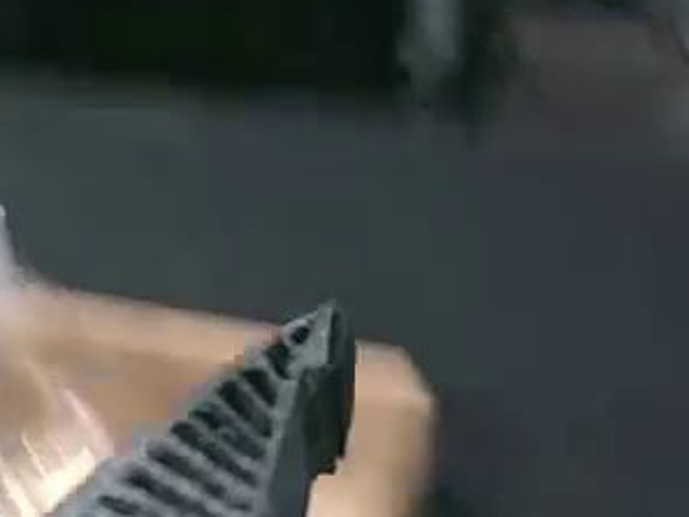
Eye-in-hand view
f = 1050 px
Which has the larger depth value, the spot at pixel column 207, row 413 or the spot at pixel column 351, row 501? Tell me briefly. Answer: The spot at pixel column 351, row 501 is the farther one.
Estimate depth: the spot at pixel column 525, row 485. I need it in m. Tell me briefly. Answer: Approximately 0.328 metres.
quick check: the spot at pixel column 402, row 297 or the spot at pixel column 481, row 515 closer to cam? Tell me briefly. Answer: That would be the spot at pixel column 481, row 515.
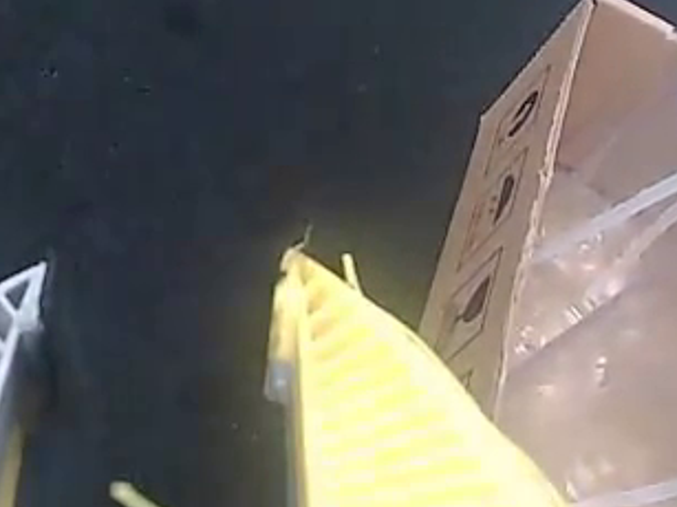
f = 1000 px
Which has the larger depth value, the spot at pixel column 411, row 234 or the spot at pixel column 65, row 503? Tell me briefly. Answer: The spot at pixel column 411, row 234 is the farther one.
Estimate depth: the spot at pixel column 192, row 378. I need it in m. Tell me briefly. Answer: Approximately 0.205 metres.
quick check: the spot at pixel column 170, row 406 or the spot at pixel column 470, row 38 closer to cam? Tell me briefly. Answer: That would be the spot at pixel column 170, row 406.
